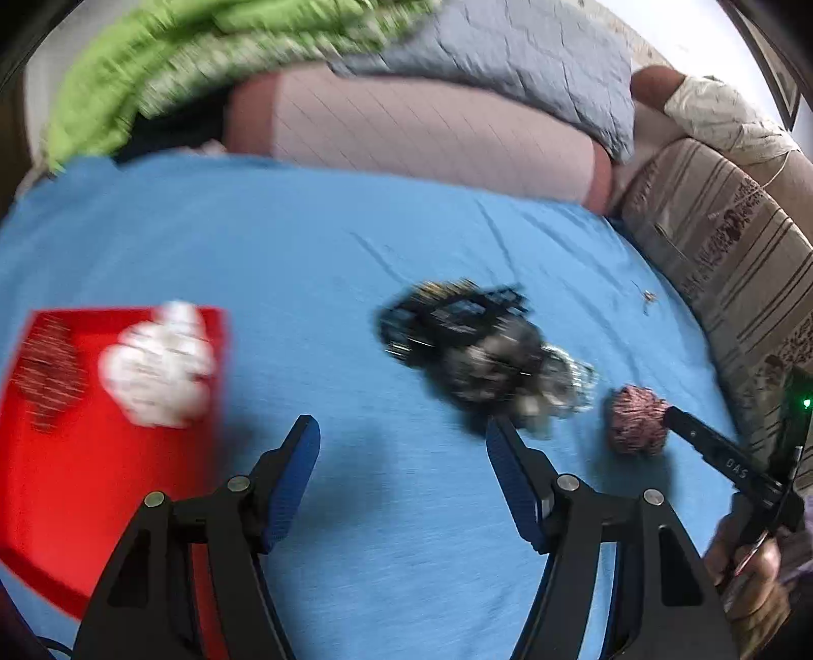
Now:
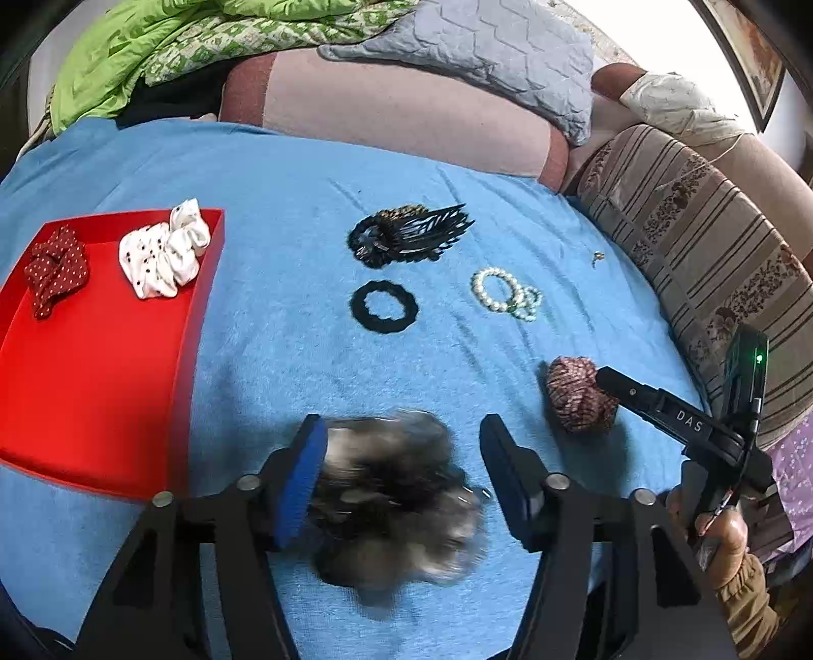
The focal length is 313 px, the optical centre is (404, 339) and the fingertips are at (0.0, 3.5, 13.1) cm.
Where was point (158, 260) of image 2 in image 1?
[152, 385]
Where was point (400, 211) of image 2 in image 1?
[440, 289]
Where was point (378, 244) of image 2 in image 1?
[417, 338]
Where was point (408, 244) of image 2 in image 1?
[452, 331]
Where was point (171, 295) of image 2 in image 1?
[172, 426]
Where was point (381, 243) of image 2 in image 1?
[421, 336]
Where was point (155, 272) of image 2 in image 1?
[151, 398]
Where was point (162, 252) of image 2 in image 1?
[155, 376]
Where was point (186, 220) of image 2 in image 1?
[176, 339]
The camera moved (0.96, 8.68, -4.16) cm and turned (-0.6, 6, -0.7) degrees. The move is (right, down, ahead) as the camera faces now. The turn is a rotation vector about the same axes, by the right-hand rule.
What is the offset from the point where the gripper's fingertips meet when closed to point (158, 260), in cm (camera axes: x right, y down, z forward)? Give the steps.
In image 1: (152, 385)
Lens distortion: too large to triangulate
Estimated depth ≈ 17.5 cm
Right of the camera ≈ -18.4 cm
Down from the camera ≈ -5.9 cm
Offset = (right, down, depth) − fingertips = (-18.4, -5.9, 17.5) − (0.0, 3.5, 13.1) = (-18.4, -9.4, 4.4) cm
Between the fingers? no
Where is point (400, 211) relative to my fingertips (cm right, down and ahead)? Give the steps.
In image 1: (440, 289)
Lens distortion: too large to triangulate
Estimated depth ≈ 29.7 cm
Right of the camera ≈ -0.4 cm
Down from the camera ≈ -12.9 cm
Offset = (right, down, depth) − fingertips = (-0.4, -12.9, 29.7) − (0.0, 3.5, 13.1) = (-0.4, -16.4, 16.6) cm
Between the fingers? no
